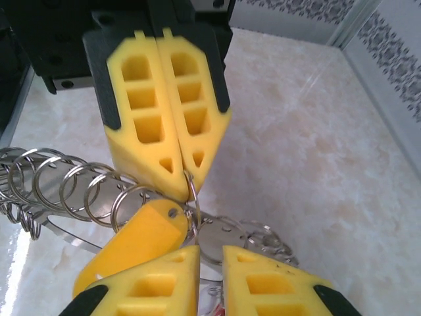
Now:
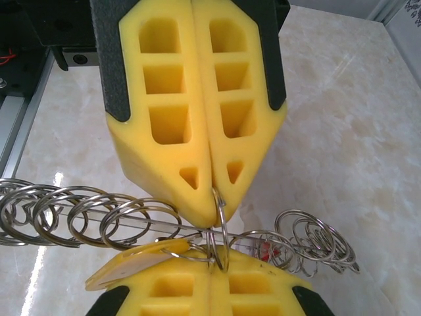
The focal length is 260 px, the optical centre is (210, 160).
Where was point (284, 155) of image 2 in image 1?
[254, 174]
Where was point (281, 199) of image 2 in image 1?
[252, 216]
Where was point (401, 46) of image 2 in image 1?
[357, 69]
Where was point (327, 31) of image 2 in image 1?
[291, 56]
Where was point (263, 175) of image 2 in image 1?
[235, 194]
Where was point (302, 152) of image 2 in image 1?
[271, 170]
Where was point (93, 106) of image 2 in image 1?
[68, 134]
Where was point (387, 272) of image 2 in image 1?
[352, 279]
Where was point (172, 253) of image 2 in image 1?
moved
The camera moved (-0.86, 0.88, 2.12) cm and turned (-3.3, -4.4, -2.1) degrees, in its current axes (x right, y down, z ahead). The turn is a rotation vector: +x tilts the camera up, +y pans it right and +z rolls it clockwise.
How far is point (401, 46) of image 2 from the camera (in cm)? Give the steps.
Same point in image 1: (357, 69)
Lens distortion: small
With the camera's turn undone = (357, 69) rotated by (3.3, 4.4, 2.1) degrees = (392, 53)
Parallax in x = 392 - 401 = -9 px, too small to triangulate
Depth ≈ 63.3 cm
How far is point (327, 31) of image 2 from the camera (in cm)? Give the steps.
Same point in image 1: (291, 56)
Lens distortion: small
With the camera's turn undone = (291, 56) rotated by (3.3, 4.4, 2.1) degrees = (320, 39)
Parallax in y = 39 - 31 = 8 px, too small to triangulate
Depth ≈ 58.4 cm
